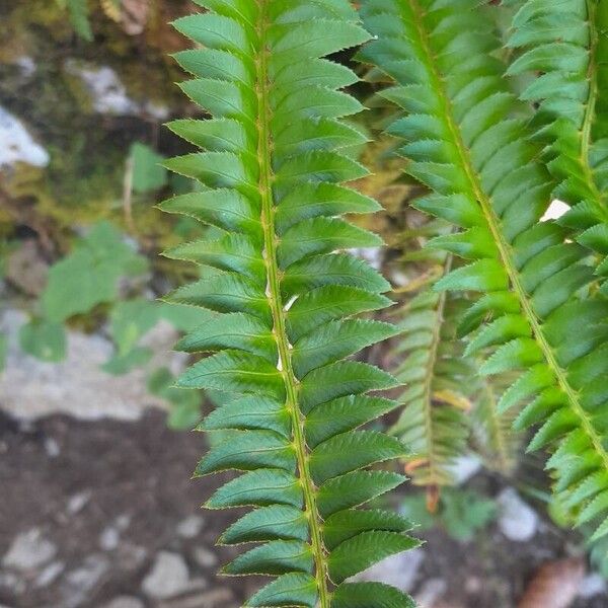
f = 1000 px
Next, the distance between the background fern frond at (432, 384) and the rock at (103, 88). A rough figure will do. Just about 6 inches.
